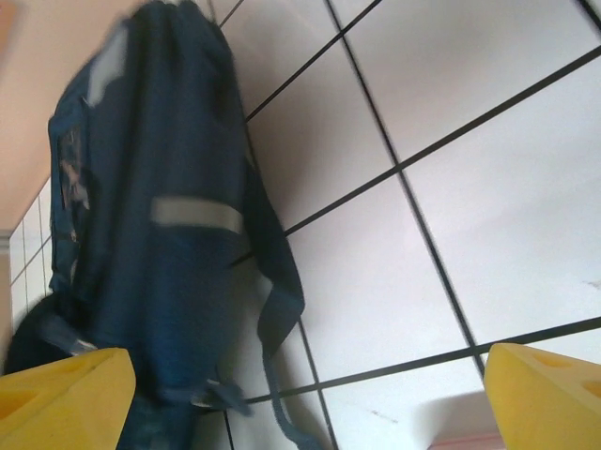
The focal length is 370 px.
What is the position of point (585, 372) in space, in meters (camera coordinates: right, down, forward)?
(0.056, 0.028, 0.072)

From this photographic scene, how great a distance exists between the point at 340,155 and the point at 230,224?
0.08 m

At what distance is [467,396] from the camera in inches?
6.86

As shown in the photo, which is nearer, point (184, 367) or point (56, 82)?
point (184, 367)

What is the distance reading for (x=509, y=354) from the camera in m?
0.08

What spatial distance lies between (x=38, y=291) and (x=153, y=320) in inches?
22.42

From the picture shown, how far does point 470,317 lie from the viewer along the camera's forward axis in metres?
0.18

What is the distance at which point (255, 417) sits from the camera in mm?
264

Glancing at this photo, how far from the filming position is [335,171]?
23.2cm

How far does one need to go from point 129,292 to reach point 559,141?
0.21 metres

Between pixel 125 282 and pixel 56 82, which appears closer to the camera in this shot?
pixel 125 282

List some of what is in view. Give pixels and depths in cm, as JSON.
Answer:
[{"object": "bag", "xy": [141, 215], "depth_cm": 18.4}, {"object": "strap", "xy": [276, 309], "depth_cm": 25.6}]

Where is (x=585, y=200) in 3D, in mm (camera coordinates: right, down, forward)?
(117, -12, 150)

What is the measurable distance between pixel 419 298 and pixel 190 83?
0.532 ft

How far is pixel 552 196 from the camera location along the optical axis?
6.19 inches

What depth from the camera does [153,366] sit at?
0.591 feet

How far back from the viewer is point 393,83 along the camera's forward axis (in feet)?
0.69

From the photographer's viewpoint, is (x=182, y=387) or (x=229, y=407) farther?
(x=229, y=407)
